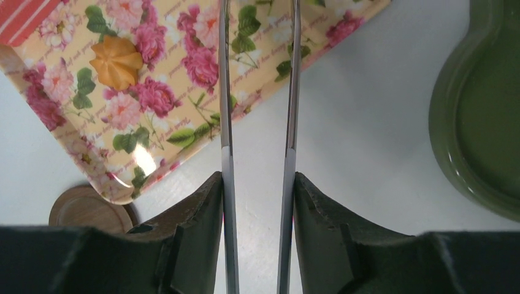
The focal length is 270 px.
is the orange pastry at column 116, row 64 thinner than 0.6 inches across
nope
